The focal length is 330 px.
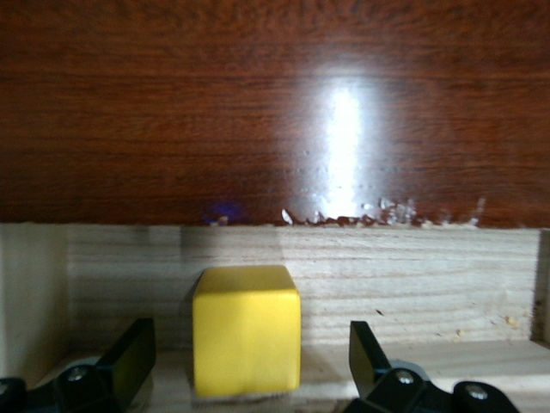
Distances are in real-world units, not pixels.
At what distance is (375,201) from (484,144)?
47mm

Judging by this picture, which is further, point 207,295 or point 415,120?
point 207,295

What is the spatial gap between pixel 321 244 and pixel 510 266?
131mm

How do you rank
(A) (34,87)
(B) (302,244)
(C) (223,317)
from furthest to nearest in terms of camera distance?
(B) (302,244), (C) (223,317), (A) (34,87)

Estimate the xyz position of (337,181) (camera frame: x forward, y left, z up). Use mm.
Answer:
(116, -21, 9)

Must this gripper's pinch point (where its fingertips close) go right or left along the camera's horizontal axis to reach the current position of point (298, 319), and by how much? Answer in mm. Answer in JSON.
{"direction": "right", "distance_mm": 21}

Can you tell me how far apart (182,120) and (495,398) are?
12.6cm

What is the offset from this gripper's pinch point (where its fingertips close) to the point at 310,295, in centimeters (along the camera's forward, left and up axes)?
(4.7, -3.2, 0.4)

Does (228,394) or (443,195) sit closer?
(443,195)

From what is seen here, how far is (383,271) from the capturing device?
0.702 feet

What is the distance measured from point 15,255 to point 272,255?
5.18 inches

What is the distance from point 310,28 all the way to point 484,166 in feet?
0.263

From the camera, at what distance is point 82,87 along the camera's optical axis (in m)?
0.107

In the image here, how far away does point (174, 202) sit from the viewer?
0.111m

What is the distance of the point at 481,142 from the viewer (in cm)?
12.2

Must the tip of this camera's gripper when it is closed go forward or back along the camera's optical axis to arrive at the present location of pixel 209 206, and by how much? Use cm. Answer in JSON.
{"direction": "back", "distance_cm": 5.2}

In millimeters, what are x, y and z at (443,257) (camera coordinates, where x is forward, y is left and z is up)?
(217, -110, -33)

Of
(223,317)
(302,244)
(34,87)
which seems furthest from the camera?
(302,244)

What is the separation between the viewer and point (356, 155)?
117 mm

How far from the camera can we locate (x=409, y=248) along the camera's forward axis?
21.5cm

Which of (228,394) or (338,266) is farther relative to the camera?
(338,266)

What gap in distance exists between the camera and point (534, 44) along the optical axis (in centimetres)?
12.1

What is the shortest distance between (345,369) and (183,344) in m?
0.098

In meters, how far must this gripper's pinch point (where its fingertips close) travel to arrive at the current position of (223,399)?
0.040

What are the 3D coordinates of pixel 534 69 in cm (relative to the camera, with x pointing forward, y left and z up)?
(12.2, -9.5, 5.1)

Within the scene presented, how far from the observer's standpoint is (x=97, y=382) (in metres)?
0.103

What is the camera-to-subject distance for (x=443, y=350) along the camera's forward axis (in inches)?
8.34
